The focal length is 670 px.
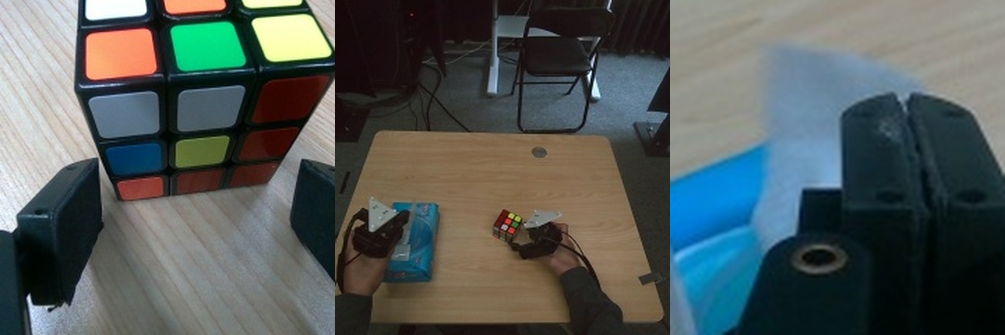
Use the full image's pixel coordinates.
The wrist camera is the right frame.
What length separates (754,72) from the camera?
335 millimetres

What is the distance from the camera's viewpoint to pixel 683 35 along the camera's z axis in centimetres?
35.8

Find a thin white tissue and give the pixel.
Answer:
[810,130]

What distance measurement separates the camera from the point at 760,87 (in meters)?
0.33

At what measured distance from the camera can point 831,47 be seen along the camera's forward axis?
340 mm

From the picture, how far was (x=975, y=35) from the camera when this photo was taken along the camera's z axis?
0.33 m

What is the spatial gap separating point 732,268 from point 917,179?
0.352 ft

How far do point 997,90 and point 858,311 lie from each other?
26.1cm

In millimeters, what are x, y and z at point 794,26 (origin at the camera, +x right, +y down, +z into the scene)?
(-23, -76, 352)

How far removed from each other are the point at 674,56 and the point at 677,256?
0.18 meters

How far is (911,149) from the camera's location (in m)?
0.10

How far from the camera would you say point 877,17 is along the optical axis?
0.35 meters

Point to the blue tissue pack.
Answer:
(696,253)

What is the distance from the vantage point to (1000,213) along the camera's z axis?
78 mm

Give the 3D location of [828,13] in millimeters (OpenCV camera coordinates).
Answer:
(-5, -83, 354)
